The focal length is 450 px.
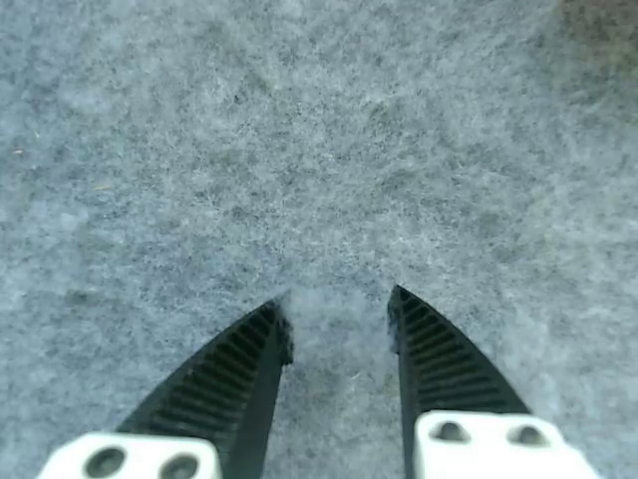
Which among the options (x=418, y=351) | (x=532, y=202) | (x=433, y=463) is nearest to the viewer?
(x=433, y=463)

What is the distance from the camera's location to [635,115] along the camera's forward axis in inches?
5.06

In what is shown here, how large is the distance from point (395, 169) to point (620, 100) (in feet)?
0.219

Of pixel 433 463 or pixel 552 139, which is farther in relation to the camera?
pixel 552 139

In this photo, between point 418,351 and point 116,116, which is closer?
point 418,351

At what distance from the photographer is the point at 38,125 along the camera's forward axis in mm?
138

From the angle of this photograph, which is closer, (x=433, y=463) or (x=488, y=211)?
(x=433, y=463)

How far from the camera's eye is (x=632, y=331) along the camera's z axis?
0.126m

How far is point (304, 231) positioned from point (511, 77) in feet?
0.245

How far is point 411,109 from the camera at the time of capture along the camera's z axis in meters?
0.132

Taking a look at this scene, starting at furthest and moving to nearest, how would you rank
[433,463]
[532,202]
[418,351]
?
[532,202], [418,351], [433,463]

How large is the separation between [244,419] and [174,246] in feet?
0.214

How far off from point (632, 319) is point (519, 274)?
0.109 feet

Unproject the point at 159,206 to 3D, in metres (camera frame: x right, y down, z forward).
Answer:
(-0.047, -0.010, 0.135)

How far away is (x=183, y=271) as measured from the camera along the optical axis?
13.4 cm

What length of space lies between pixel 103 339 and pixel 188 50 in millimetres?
90

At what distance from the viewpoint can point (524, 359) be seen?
0.127 metres

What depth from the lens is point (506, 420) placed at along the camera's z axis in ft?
0.252

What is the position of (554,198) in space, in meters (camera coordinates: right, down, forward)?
(0.067, -0.012, 0.129)

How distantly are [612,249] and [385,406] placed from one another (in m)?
0.078

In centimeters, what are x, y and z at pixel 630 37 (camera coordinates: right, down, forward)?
(9.0, -5.8, 12.9)

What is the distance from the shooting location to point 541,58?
0.429 ft

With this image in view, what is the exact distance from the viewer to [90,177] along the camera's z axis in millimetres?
137
